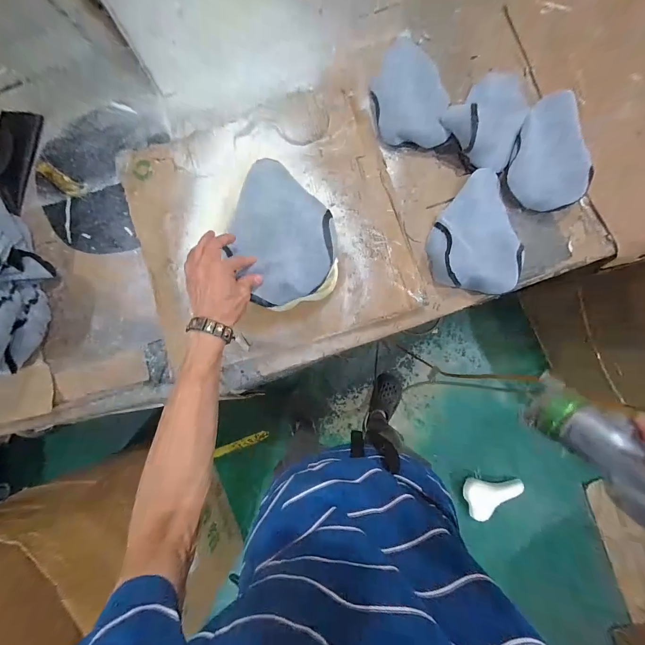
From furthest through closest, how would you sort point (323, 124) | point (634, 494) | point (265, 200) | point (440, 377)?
point (440, 377)
point (323, 124)
point (265, 200)
point (634, 494)

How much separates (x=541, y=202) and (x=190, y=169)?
0.812m

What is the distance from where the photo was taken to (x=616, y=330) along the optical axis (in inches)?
37.61

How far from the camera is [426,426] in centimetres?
138.3

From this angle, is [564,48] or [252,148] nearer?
[252,148]

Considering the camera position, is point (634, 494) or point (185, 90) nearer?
point (634, 494)

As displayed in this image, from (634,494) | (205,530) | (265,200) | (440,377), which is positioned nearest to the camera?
(634,494)

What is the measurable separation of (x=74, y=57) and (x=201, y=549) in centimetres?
154.2

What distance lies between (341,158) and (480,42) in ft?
1.593

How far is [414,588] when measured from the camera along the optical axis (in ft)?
0.953

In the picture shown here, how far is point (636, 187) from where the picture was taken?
2.631ft

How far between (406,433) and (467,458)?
0.273 meters

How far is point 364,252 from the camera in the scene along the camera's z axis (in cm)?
65.1

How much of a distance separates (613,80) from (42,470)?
9.048 ft

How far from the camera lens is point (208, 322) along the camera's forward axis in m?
0.392

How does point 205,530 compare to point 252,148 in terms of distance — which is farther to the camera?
point 205,530

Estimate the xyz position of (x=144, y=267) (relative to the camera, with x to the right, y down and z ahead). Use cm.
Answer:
(-42.6, -13.2, 71.5)

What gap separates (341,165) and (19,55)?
2.607 feet

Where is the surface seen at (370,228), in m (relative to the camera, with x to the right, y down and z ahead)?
(0.107, -0.207, 0.661)

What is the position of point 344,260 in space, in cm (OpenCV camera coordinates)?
(4.9, -13.5, 65.7)

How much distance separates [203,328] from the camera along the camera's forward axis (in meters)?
0.391

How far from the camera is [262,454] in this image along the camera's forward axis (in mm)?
1389

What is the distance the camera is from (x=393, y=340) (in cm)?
137.8
